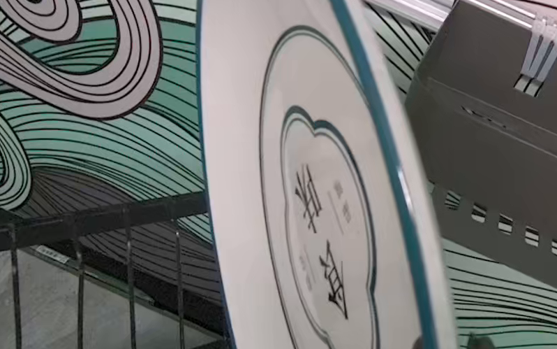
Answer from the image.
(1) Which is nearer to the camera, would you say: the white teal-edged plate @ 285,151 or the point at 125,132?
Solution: The white teal-edged plate @ 285,151.
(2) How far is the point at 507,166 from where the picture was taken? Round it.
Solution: Approximately 0.17 m.
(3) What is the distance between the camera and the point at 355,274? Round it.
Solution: Approximately 0.16 m.
